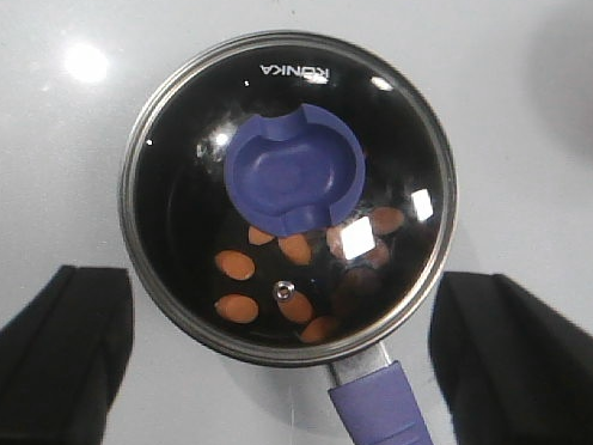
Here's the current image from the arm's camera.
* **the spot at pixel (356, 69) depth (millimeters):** 303
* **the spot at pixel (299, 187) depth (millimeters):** 249
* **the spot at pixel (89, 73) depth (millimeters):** 391
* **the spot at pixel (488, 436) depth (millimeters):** 87
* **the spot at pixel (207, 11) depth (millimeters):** 401
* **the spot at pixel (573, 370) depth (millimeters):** 83
